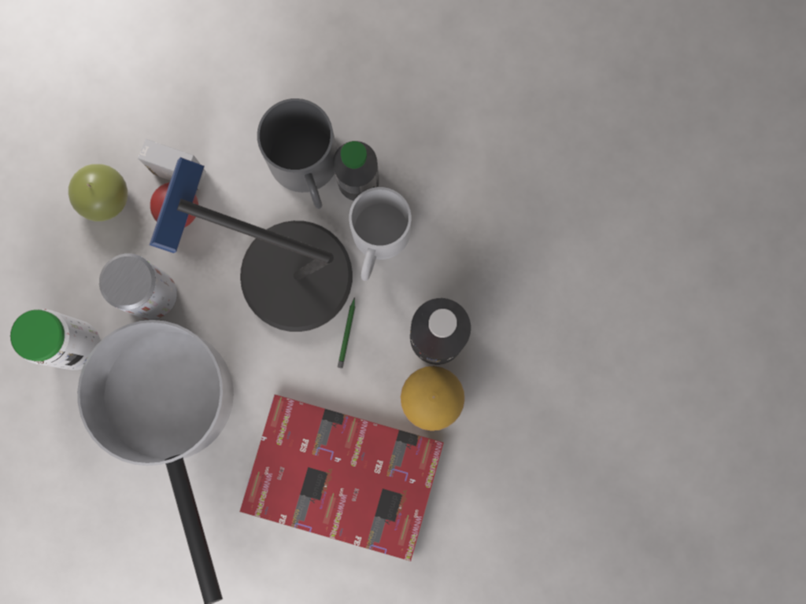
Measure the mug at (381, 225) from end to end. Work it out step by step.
Actual size ≈ 9.0 cm
Edges: (373, 188), (389, 258)
Size in the image = √((389 − 373)² + (258 − 188)²) = 72 px
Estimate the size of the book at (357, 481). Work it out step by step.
Actual size ≈ 21.8 cm
Edges: (256, 453), (427, 501)
Size in the image = √((427 − 256)² + (501 − 453)²) = 178 px
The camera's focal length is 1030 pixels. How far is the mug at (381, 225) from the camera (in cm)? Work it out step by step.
Distance = focal length × actual size ÷ size in the image = 1030 × 9.0 ÷ 72 = 128.8 cm
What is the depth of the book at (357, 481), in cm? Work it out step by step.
Distance = focal length × actual size ÷ size in the image = 1030 × 21.8 ÷ 178 = 126.1 cm
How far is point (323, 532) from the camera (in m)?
1.261
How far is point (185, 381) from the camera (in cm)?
130.0
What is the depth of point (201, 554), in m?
1.165
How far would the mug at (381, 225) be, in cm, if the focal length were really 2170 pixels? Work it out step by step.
Distance = focal length × actual size ÷ size in the image = 2170 × 9.0 ÷ 72 = 271.2 cm
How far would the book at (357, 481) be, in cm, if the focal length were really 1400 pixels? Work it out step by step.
Distance = focal length × actual size ÷ size in the image = 1400 × 21.8 ÷ 178 = 171.5 cm
